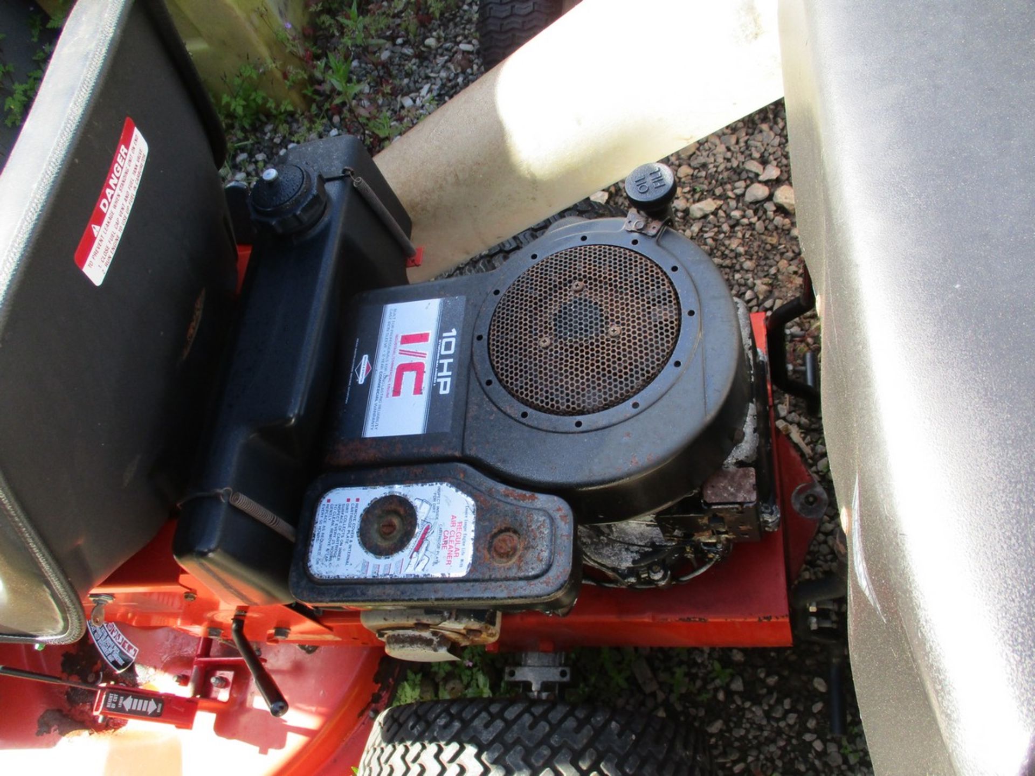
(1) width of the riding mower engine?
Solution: approximately 16.8 in
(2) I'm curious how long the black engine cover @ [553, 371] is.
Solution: approximately 13.1 in
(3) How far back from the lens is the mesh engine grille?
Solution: approximately 46.5 in
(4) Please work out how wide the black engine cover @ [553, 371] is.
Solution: approximately 9.3 in
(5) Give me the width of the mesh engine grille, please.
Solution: approximately 6.4 in
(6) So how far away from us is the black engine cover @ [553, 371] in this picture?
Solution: approximately 46.2 in
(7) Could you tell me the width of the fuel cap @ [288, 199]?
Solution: approximately 2.6 in
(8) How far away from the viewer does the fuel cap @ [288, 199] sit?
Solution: approximately 49.5 in
